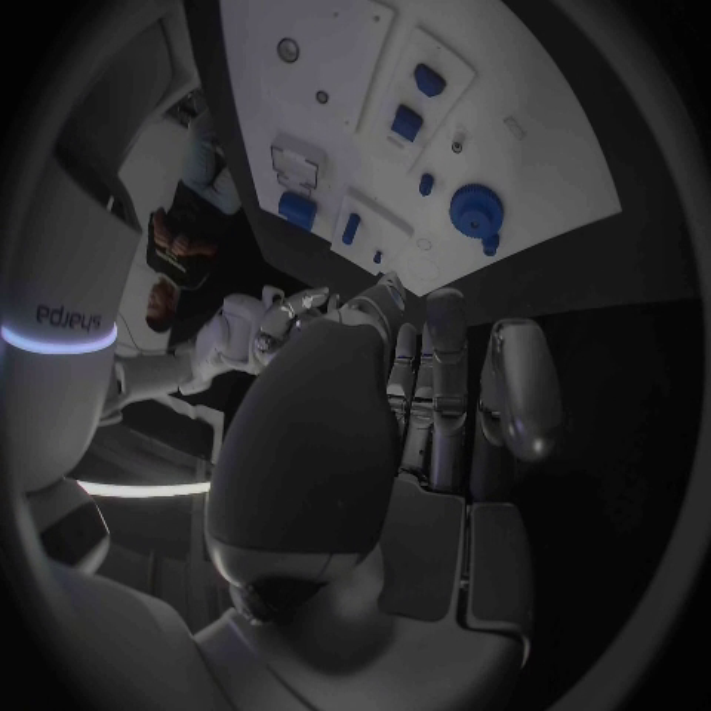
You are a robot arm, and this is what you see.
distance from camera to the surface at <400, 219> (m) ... 0.250
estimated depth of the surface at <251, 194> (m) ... 0.314
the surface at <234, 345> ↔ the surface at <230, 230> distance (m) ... 1.030
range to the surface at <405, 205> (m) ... 0.227
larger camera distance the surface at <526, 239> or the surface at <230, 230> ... surface at <230, 230>
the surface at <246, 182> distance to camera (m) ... 0.283
